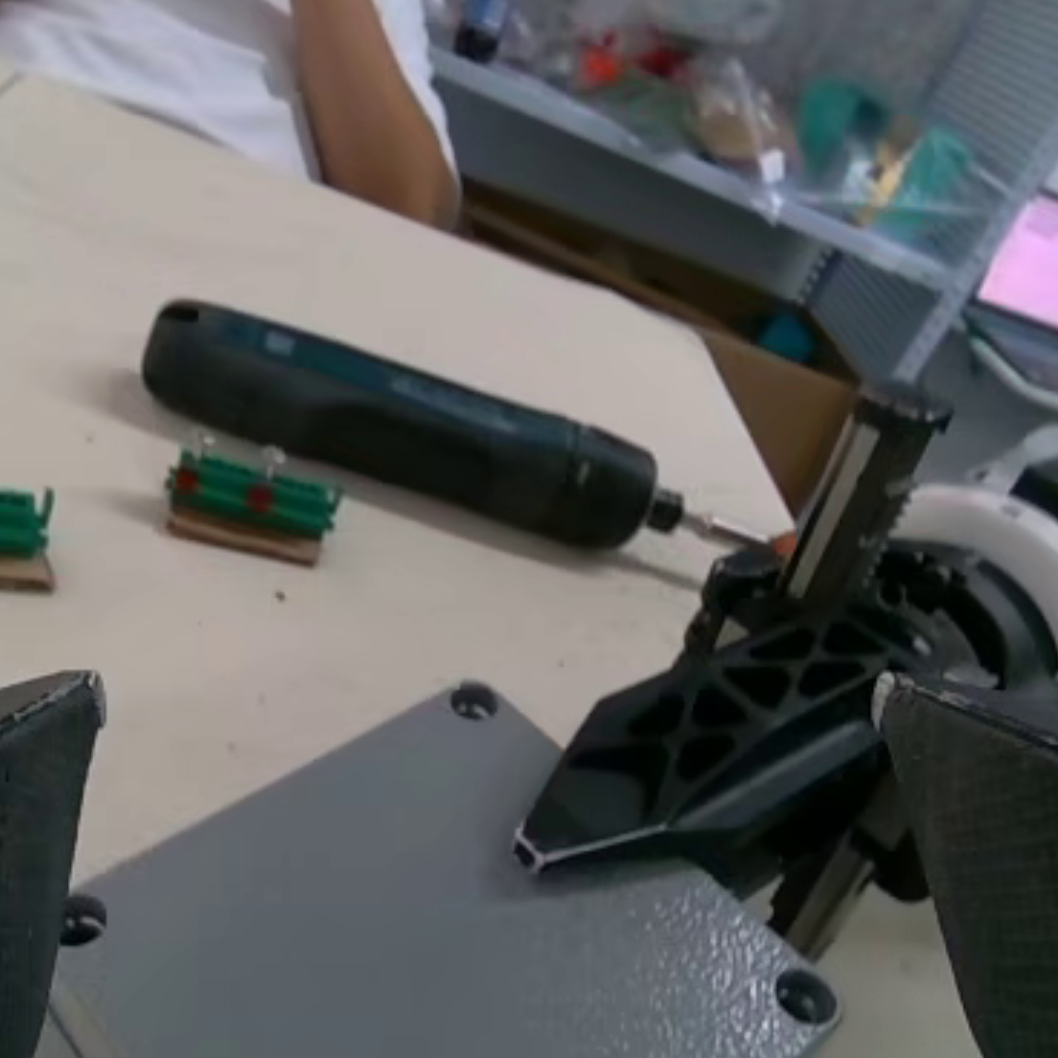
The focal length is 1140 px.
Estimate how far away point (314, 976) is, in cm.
14.0
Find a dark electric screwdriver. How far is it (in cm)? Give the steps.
Position in the image: (257, 378)
Edge pixels: (438, 500), (473, 393)
Apparent size = √((473 − 438)² + (500 − 393)²) = 113 px
True size ≈ 3.6 cm
Depth = focal length × true size ÷ apparent size = 1140 × 3.6 ÷ 113 = 36.3 cm
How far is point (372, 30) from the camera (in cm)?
93.3
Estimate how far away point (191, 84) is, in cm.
83.0
